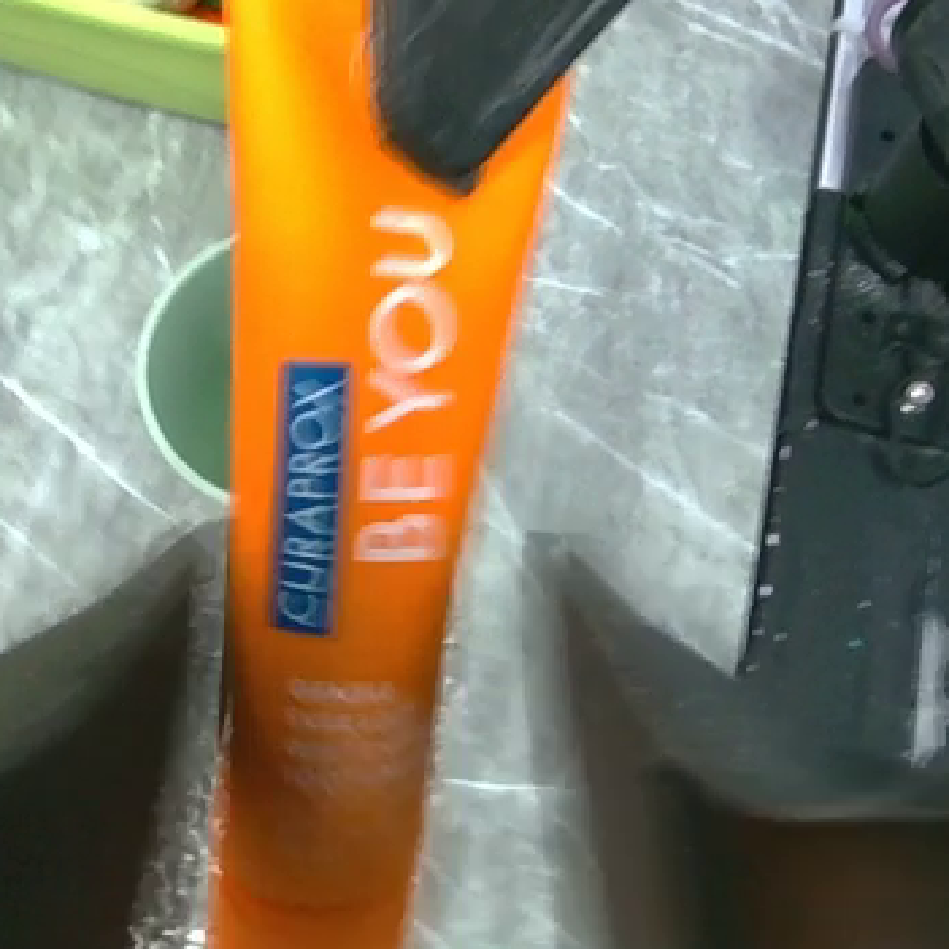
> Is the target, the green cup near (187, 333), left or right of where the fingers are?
left
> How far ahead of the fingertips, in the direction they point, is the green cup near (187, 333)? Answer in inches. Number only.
4.9
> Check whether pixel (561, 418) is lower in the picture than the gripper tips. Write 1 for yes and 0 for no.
0
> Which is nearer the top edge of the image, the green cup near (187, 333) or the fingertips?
the green cup near (187, 333)
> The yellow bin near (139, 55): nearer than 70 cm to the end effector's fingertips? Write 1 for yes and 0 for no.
1
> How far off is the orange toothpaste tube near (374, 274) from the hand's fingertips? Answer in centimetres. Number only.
4.6
